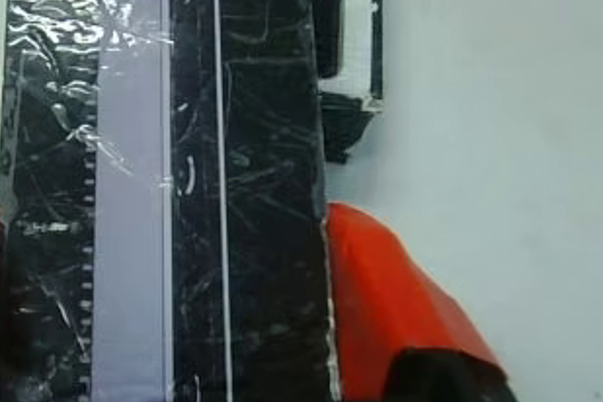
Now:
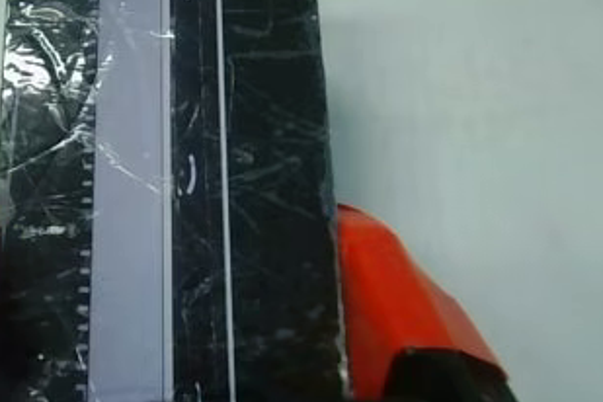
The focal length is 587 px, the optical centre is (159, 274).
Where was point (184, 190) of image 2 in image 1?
moved
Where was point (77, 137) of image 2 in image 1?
moved
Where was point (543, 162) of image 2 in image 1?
[545, 79]
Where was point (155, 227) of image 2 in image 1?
moved
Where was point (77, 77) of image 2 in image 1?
moved
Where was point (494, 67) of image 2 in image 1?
[521, 8]
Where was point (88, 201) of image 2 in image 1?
moved
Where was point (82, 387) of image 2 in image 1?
moved
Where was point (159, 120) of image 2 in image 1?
moved
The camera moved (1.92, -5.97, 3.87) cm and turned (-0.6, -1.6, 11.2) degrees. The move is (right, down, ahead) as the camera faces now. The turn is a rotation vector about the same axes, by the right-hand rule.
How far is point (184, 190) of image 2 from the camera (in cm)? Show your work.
Match in image 1: it moved, so can't triangulate
Depth by eye ≈ 10.7 cm
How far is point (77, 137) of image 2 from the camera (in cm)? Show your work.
Match in image 1: it moved, so can't triangulate
Depth by eye ≈ 11.3 cm
